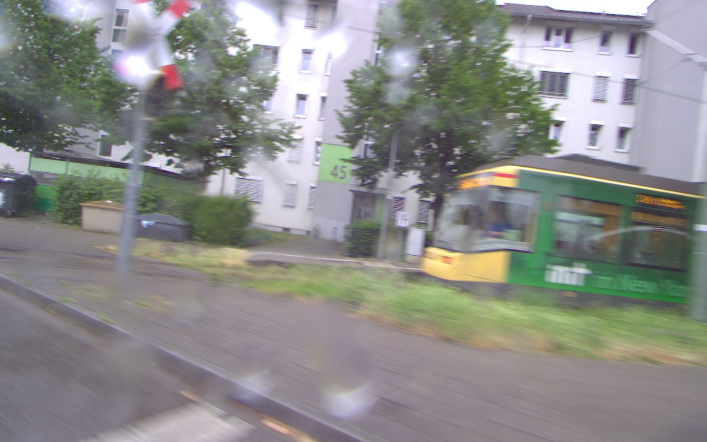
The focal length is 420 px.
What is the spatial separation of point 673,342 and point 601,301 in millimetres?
3226

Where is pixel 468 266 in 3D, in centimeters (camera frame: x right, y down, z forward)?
(241, 92, 877)

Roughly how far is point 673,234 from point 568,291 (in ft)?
9.38

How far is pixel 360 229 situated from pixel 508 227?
20.7 feet

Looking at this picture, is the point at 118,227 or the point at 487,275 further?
the point at 118,227

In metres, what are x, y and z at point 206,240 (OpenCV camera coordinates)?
(-4.83, 0.64, 14.03)

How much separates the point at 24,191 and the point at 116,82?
4650mm

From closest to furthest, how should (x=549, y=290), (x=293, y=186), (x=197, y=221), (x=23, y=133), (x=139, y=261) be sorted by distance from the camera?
(x=549, y=290)
(x=139, y=261)
(x=197, y=221)
(x=23, y=133)
(x=293, y=186)

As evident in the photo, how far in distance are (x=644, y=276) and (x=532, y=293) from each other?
2900 millimetres

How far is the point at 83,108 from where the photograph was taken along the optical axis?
17274 mm

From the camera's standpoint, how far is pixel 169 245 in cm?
1249

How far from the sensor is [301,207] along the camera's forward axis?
25736 mm

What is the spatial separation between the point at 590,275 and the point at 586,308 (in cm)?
70

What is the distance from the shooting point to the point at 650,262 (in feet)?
29.9

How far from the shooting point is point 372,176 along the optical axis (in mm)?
17161

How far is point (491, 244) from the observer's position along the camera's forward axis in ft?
29.0

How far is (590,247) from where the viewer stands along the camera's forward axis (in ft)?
29.5

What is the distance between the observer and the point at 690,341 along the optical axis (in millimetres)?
6200

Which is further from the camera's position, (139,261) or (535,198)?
(139,261)

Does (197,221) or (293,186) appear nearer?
(197,221)

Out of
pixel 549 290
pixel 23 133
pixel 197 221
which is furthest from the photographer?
pixel 23 133

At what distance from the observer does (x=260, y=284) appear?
7.79m

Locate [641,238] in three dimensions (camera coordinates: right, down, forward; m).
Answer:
(6.31, 0.36, 9.08)
